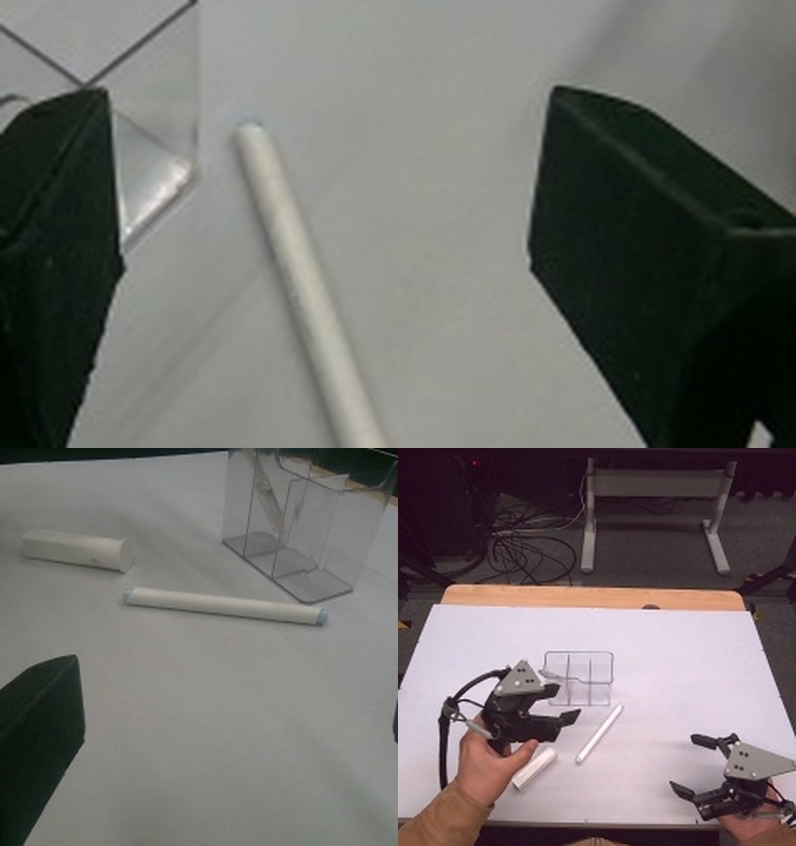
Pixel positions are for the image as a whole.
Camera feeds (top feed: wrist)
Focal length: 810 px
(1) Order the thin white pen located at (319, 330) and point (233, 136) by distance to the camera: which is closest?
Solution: The thin white pen located at (319, 330), it seems.
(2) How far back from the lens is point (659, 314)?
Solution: Looks like 86 mm.
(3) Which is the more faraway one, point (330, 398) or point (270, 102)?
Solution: That's point (270, 102).
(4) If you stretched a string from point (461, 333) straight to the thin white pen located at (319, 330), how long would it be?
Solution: Best guess: 49 mm.
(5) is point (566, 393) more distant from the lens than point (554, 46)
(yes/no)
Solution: no
